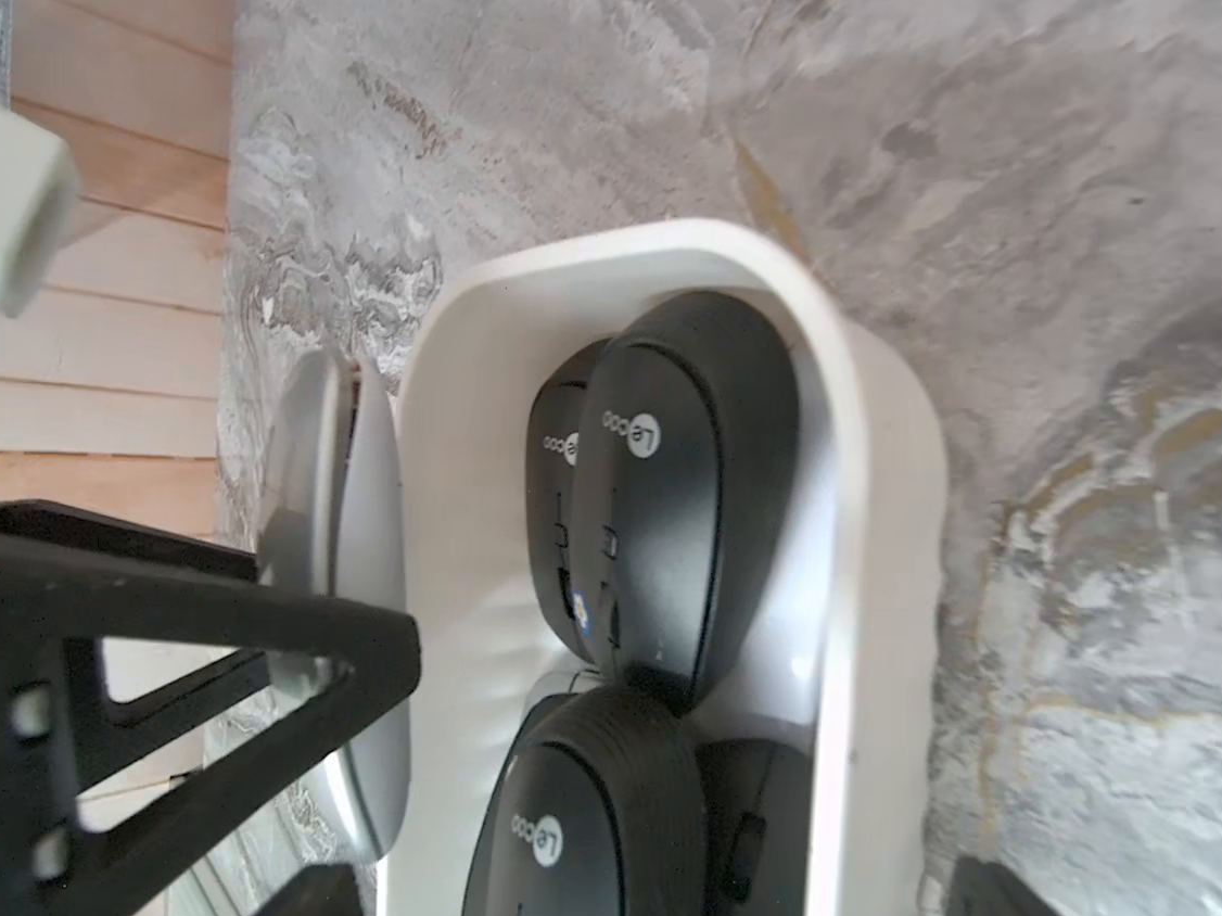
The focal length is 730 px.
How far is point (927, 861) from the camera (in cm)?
18.0
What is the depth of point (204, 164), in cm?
59.4
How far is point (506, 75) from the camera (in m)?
0.30
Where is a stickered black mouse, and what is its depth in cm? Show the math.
Location: (559, 402)
Edges: (553, 631), (568, 359)
Span in pixels = √((568 − 553)² + (631 − 359)²) = 272 px
Actual span ≈ 8.4 cm
Distance = focal length × actual span / span in pixels = 730 × 8.4 / 272 = 22.5 cm
